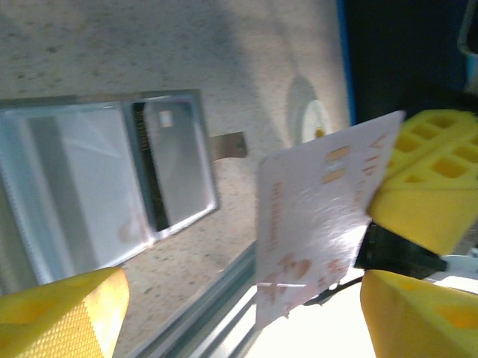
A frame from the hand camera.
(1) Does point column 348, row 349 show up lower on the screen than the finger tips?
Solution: yes
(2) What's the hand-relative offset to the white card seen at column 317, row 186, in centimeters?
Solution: 2.2 cm right / 3.2 cm up / 0.8 cm forward
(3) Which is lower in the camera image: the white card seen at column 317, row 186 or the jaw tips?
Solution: the jaw tips
